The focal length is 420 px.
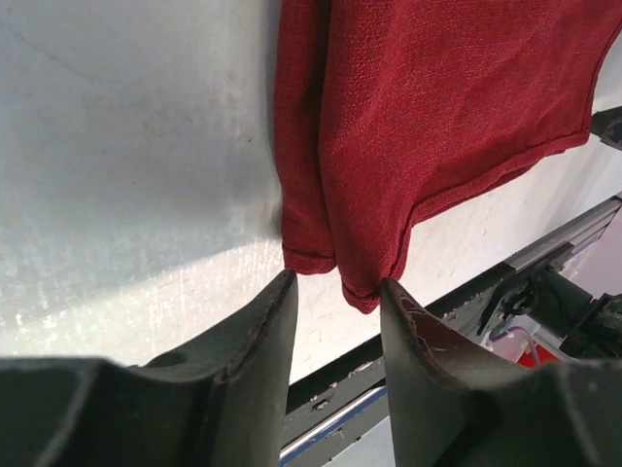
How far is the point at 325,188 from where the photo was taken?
0.147 m

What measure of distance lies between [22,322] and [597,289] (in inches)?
33.66

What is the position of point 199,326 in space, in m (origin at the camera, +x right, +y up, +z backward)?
(-0.043, -0.036, -0.166)

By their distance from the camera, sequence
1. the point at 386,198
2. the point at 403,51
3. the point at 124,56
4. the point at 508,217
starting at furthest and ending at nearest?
the point at 508,217 > the point at 386,198 > the point at 403,51 > the point at 124,56

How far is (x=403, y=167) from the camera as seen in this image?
178 mm

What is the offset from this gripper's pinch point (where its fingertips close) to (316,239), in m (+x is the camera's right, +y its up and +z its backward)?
(-0.007, 0.016, -0.013)

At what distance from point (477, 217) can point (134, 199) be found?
0.238 m

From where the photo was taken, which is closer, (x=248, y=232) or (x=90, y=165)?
(x=90, y=165)

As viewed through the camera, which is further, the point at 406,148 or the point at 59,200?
the point at 406,148

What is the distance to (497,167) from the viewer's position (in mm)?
232

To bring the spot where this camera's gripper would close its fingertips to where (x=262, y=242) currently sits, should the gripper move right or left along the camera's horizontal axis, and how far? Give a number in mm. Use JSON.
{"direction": "left", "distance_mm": 28}

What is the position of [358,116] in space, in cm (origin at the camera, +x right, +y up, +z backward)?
(1.5, 3.8, -13.4)

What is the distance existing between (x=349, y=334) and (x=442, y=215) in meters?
0.093

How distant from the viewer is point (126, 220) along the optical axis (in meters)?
0.122

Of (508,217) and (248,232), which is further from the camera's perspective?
(508,217)

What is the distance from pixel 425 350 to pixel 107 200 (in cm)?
9.0

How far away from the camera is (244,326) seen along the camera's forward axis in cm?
9.7

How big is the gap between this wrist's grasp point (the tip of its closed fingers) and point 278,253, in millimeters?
34

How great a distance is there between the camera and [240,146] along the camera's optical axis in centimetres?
13.2

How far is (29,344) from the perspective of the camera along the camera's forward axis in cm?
12.5

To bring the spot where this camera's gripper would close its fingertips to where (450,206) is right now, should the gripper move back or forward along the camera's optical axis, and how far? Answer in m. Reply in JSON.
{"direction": "forward", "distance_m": 0.077}

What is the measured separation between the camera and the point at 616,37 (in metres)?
0.252

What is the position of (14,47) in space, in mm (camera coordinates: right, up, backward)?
(-58, 37, -86)

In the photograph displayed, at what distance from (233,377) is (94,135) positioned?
72 millimetres

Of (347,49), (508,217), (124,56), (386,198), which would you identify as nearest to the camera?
(124,56)

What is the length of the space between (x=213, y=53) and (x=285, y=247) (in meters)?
0.077

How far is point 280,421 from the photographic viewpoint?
0.382ft
